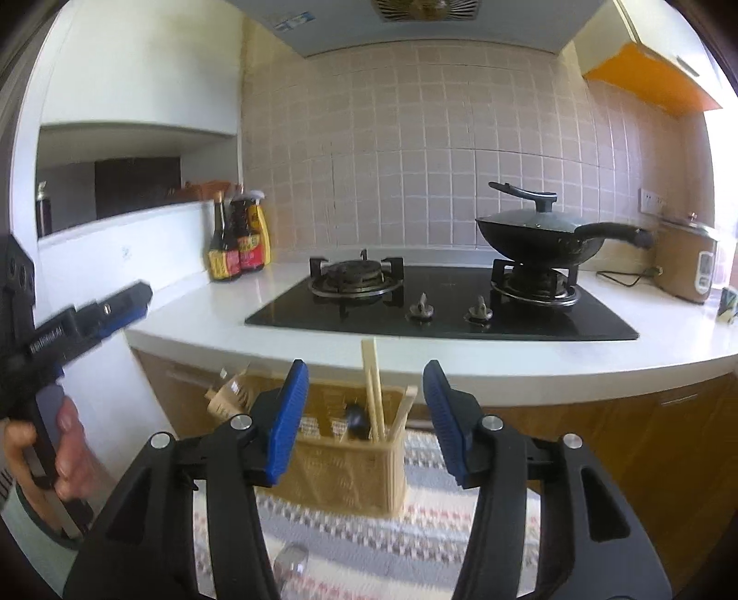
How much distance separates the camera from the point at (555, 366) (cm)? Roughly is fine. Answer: 31
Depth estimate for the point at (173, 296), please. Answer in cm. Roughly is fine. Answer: 66
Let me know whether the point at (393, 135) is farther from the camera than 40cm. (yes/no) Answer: Yes.
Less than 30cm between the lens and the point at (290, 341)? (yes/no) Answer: No.
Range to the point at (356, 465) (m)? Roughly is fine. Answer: 0.21
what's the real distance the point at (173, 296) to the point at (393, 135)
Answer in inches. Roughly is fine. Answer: 32
